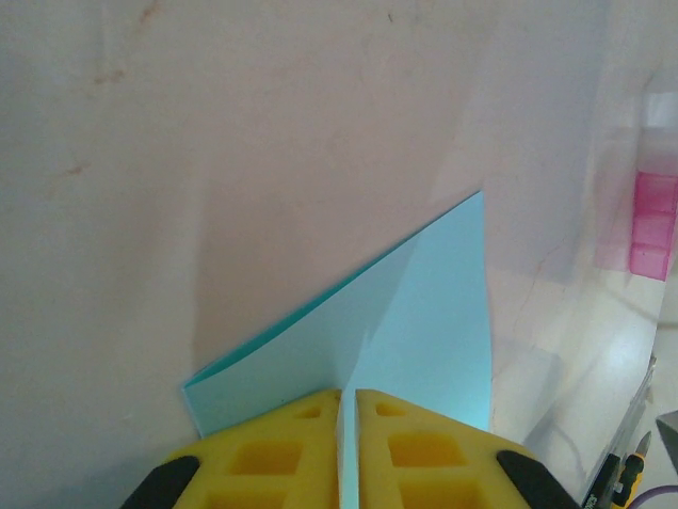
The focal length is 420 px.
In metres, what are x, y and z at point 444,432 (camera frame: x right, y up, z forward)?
(0.018, -0.030, 0.070)

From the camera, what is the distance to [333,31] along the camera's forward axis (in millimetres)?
74

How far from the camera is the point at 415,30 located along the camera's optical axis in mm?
89

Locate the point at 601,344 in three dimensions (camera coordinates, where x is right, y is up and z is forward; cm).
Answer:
(18.8, -6.4, 29.6)

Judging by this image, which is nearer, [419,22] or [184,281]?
[184,281]

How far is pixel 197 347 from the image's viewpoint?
2.67 inches

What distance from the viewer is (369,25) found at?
80 millimetres

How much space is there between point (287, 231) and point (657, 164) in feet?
0.921

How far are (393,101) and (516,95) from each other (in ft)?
0.197

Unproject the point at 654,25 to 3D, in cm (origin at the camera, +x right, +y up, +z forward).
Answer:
(16.9, 12.3, 22.3)

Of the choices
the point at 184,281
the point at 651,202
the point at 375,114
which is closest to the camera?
the point at 184,281

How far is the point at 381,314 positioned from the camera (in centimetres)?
10.1

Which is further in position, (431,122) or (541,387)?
(541,387)

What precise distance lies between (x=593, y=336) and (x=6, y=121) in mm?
312

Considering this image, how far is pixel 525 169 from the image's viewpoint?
14.3 cm

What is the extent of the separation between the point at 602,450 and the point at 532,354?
0.314 metres

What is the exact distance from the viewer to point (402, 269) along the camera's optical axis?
10.3 cm

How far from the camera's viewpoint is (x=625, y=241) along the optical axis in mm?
283

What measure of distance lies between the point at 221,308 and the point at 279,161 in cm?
2.7

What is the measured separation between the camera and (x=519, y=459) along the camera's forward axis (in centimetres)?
6.2

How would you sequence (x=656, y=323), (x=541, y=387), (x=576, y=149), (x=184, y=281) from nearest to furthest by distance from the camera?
(x=184, y=281) → (x=576, y=149) → (x=541, y=387) → (x=656, y=323)

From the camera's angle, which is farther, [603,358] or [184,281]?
[603,358]
